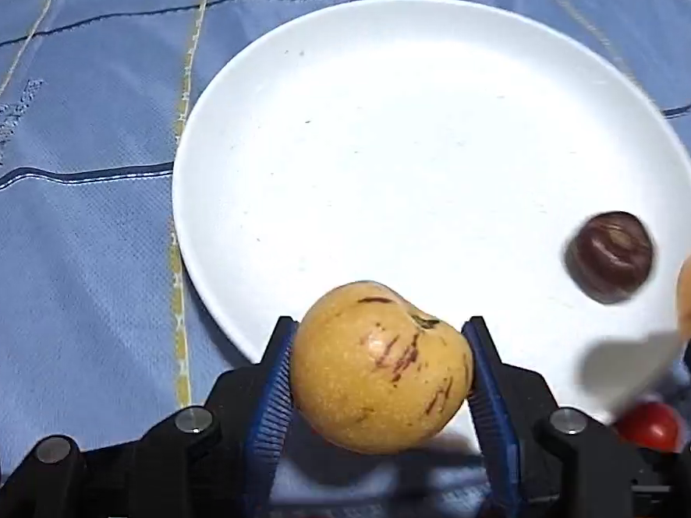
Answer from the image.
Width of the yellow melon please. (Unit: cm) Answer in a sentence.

For the yellow melon, the width is 3.7 cm.

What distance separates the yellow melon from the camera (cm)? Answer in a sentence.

The camera sees the yellow melon at a depth of 8.8 cm.

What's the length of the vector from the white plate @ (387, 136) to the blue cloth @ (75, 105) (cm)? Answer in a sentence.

A straight line from the white plate to the blue cloth would be 19.9 cm long.

